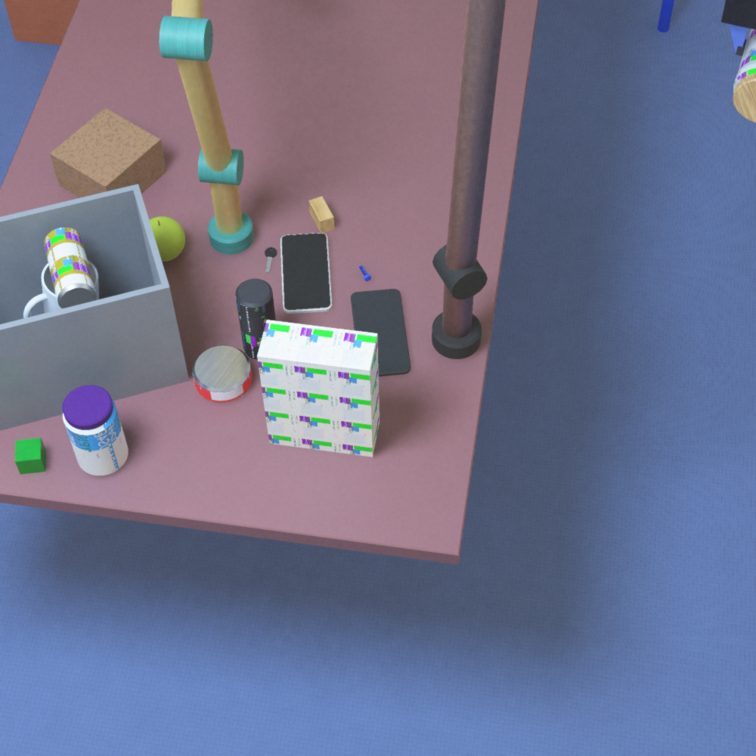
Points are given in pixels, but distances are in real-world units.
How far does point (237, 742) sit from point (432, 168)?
1035 mm

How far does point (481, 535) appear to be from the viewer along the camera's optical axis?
2.71 metres

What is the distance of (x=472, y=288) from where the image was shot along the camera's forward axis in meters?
2.02

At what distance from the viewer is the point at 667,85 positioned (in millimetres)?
3404

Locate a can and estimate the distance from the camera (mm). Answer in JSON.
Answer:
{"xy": [69, 268], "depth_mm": 1975}

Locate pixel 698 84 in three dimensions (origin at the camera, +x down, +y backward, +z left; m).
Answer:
(-0.696, -3.404, -0.761)

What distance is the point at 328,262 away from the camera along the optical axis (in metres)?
2.24

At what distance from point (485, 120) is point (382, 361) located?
1.581ft

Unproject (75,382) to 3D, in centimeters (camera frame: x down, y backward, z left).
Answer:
(0.6, -204.5, 43.0)

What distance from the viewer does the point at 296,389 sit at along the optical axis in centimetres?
193.5

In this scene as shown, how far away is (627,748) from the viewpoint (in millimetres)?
2465

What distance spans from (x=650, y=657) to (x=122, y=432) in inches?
43.03

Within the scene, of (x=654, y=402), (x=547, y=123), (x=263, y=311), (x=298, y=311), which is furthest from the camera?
(x=547, y=123)

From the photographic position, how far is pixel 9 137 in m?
3.33

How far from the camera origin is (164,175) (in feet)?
7.76

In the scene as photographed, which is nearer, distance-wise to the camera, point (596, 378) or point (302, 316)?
point (302, 316)

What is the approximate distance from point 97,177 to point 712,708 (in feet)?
4.53
